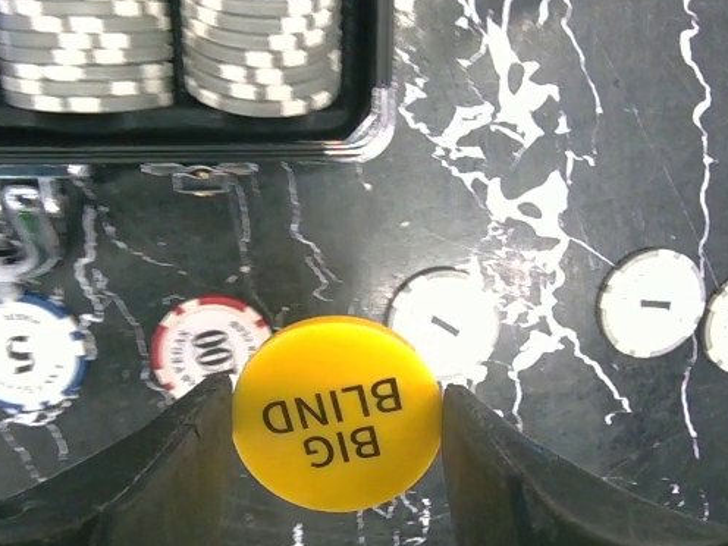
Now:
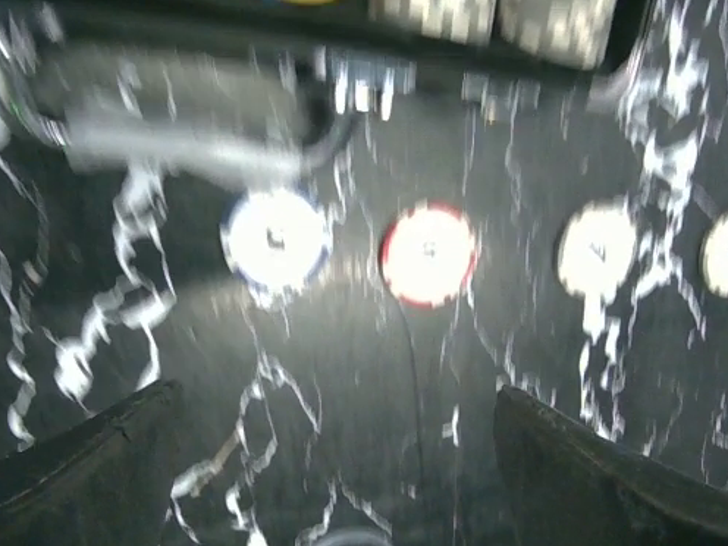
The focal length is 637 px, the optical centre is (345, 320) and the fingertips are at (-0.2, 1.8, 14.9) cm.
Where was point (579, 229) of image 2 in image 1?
[413, 299]
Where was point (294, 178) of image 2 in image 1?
[15, 288]
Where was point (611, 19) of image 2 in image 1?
[337, 53]
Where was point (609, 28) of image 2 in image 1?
[337, 63]
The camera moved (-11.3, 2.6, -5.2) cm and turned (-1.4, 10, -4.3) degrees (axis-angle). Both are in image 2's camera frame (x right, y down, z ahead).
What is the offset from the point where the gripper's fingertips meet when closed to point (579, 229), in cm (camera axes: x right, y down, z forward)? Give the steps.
In image 1: (413, 299)
Lens distortion: small
With the camera's turn undone = (413, 299) rotated by (1.4, -10, 4.3) degrees = (304, 284)
Shift in x = 304 - 579 = -275 px
Pixels from centre = 304 - 345 = -41 px
Depth = (focal length * move right - pixels from centre * move ahead) / shift = (637 * (-11.3) - (-41) * (-5.2)) / (-275) = (-7198.1 - 213.2) / (-275) = -7411.3 / (-275) = 27.0 cm
Right of the camera = (x - centre x) * depth / focal length = (579 - 345) * 27.0 / 637 = 9.9 cm
Down from the camera = (y - centre y) * depth / focal length = (229 - 320) * 27.0 / 637 = -3.9 cm
From the fingertips = (right, down, depth) - fingertips = (9.9, -3.9, 27.0) - (-0.2, 1.8, 14.9) = (10.1, -5.7, 12.1) cm
Between the fingers? no
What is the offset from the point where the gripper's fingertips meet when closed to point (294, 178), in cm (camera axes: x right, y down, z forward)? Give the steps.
In image 1: (15, 288)
Lens distortion: small
With the camera's turn undone = (15, 288) rotated by (1.4, -10, 4.3) degrees = (-138, 236)
Shift in x = -138 - 294 = -432 px
Pixels from centre = -138 - 345 = -483 px
Depth = (focal length * move right - pixels from centre * move ahead) / shift = (637 * (-11.3) - (-483) * (-5.2)) / (-432) = (-7198.1 - 2511.6) / (-432) = -9709.7 / (-432) = 22.5 cm
Right of the camera = (x - centre x) * depth / focal length = (294 - 345) * 22.5 / 637 = -1.8 cm
Down from the camera = (y - centre y) * depth / focal length = (178 - 320) * 22.5 / 637 = -5.0 cm
From the fingertips = (right, down, depth) - fingertips = (-1.8, -5.0, 22.5) - (-0.2, 1.8, 14.9) = (-1.6, -6.8, 7.6) cm
Between the fingers? no
